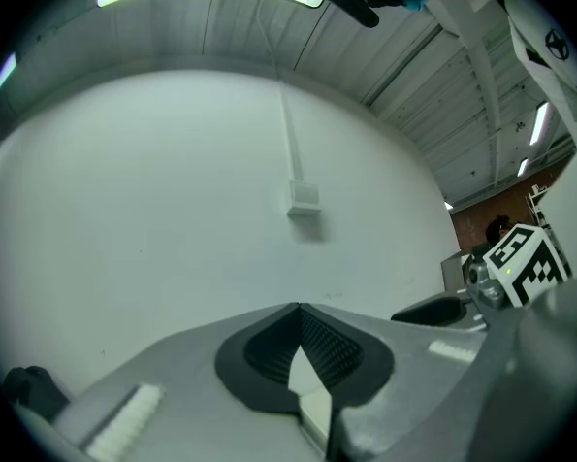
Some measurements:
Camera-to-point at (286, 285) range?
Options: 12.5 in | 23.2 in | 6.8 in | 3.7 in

12.5 in

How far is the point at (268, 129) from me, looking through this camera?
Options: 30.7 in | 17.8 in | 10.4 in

17.8 in

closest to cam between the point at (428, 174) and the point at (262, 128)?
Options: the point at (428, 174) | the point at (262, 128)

the point at (262, 128)

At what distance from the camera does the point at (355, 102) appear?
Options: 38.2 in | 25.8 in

38.2 in

